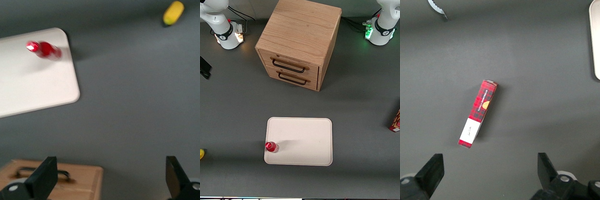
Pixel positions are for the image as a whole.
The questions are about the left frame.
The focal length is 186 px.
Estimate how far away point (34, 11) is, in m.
0.633
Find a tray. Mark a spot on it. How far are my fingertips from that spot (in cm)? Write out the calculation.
Where the fingertips would meet: at (109, 159), depth ≈ 15.5 cm
Tray: at (19, 81), depth ≈ 65.6 cm
Forward = object depth - fingertip depth = 65.6 - 15.5 = 50.1 cm
Right of the fingertips ≈ -35.5 cm
Down from the fingertips ≈ -10.5 cm
Straight-line distance = √(forward² + right² + down²) = √(50.1² + (-35.5)² + (-10.5)²) = 62.3 cm
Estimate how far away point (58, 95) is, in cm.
67.1
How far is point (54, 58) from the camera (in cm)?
61.5
